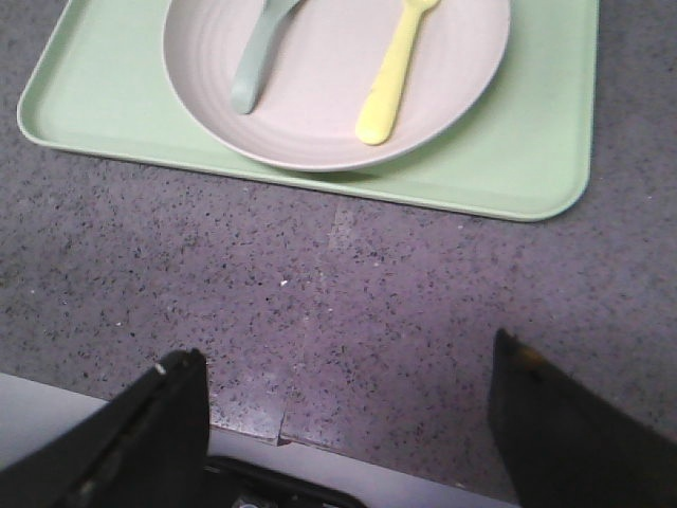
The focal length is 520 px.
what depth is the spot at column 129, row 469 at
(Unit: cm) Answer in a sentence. The spot at column 129, row 469 lies at roughly 8.0cm from the camera.
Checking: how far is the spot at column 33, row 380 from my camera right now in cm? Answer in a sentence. The camera sees the spot at column 33, row 380 at a depth of 30.9cm.
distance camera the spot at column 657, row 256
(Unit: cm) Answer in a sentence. Seen from the camera, the spot at column 657, row 256 lies at a depth of 28.7cm.
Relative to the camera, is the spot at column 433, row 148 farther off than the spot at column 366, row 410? yes
